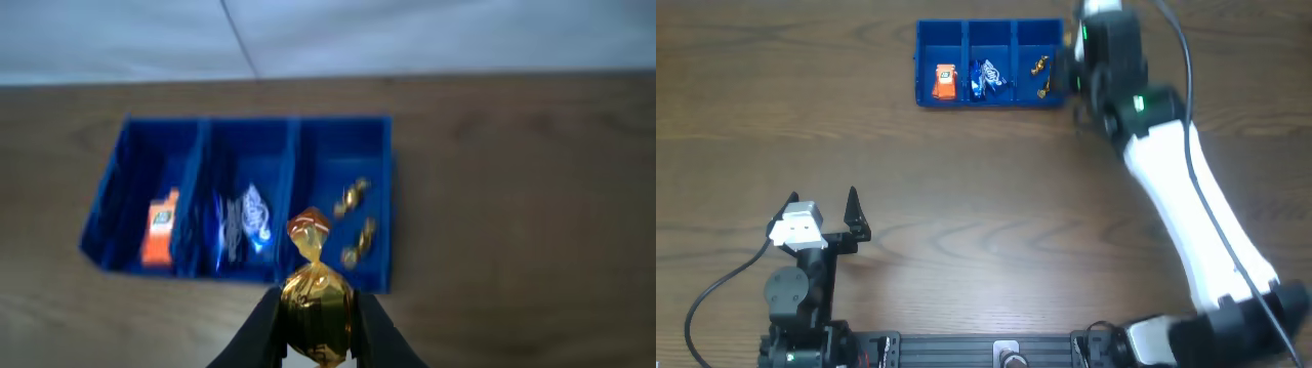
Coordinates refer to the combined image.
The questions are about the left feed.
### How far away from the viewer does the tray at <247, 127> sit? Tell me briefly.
The tray at <247, 127> sits about 36.9 cm away.

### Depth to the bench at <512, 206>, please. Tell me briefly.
I'd say 37.0 cm.

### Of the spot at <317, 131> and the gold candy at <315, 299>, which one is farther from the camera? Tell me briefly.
Farther: the spot at <317, 131>

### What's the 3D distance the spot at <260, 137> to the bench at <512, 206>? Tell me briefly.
Looks like 29.4 cm.

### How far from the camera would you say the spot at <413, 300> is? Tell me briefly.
It's about 34.1 cm away.

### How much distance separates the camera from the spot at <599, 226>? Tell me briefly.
35.0 cm.

